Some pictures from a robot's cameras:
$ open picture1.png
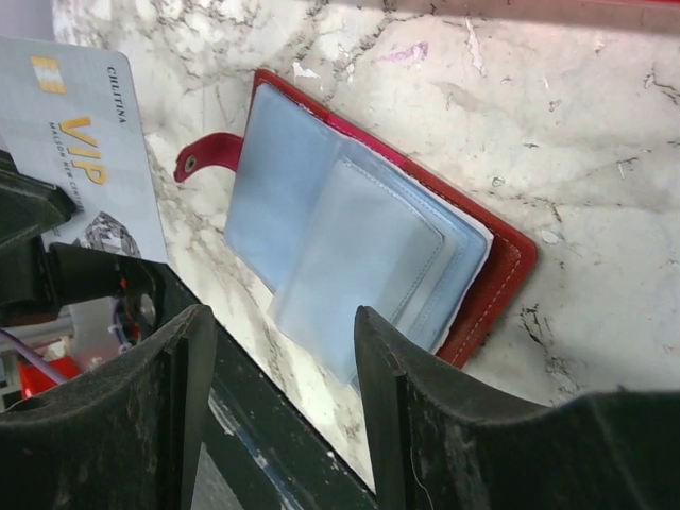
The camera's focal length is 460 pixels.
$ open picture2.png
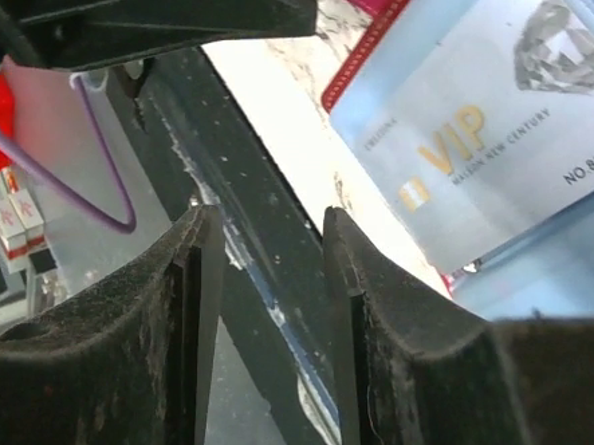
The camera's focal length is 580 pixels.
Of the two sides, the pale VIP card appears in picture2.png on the right.
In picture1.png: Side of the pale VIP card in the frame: left.
